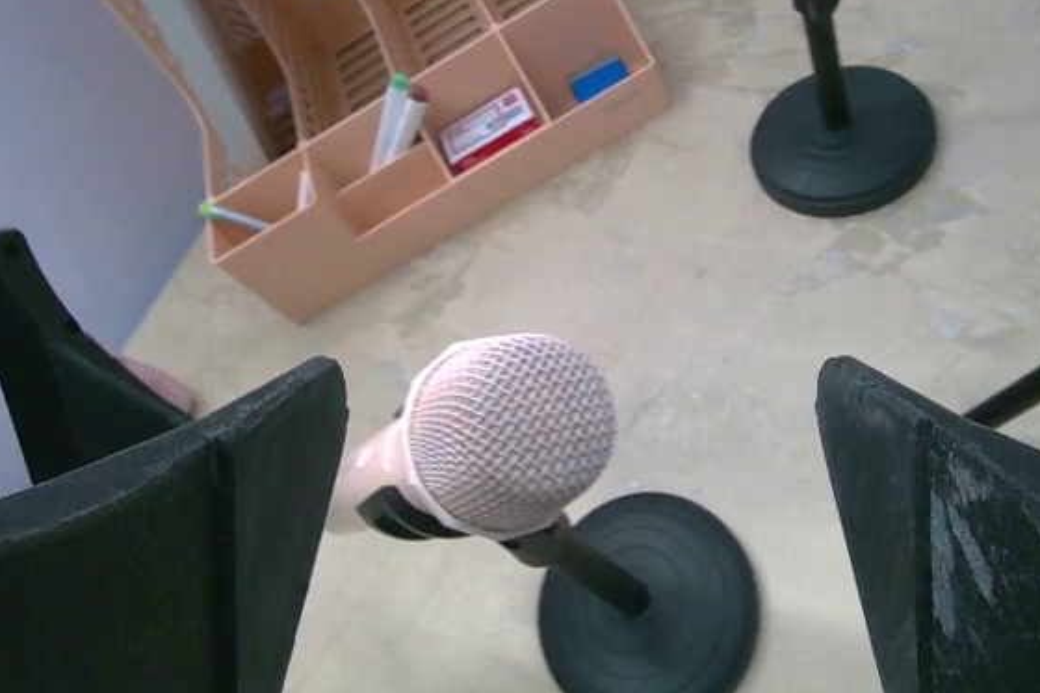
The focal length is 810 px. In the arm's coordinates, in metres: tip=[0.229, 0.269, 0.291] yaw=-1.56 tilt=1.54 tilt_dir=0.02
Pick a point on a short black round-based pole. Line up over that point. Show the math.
Short black round-based pole: pixel (647, 649)
Going straight down, the gripper lands at: (822, 674)
Error right in the image: about -0.076 m
Error up in the image: about 0.015 m
Image right, in the arm's axes = (cos(yaw), sin(yaw)) = (cos(-1.56), sin(-1.56)) = (0.011, -1.000)
Image up, in the arm's axes = (-sin(yaw), cos(yaw)) = (1.000, 0.011)
Move = error right * image right + error up * image up = -0.076 * (0.011, -1.000) + 0.015 * (1.000, 0.011) = (0.014, 0.076) m
New position = tip + move = (0.229, 0.269) + (0.014, 0.076) = (0.243, 0.345) m
Distance to move = sqrt(0.014^2 + 0.076^2) = 0.077 m
Lined up already (within 0.02 m)? 0.077 >= 0.02, so no
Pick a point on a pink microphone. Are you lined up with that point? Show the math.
Pink microphone: pixel (494, 450)
Going straight down, the gripper lands at: (822, 674)
Error right in the image: about -0.032 m
Error up in the image: about 0.002 m
Image right, in the arm's axes = (cos(yaw), sin(yaw)) = (cos(-1.56), sin(-1.56)) = (0.011, -1.000)
Image up, in the arm's axes = (-sin(yaw), cos(yaw)) = (1.000, 0.011)
Move = error right * image right + error up * image up = -0.032 * (0.011, -1.000) + 0.002 * (1.000, 0.011) = (0.002, 0.032) m
New position = tip + move = (0.229, 0.269) + (0.002, 0.032) = (0.231, 0.301) m
Distance to move = sqrt(0.002^2 + 0.032^2) = 0.032 m
Lined up (within 0.02 m)? 0.032 >= 0.02, so no
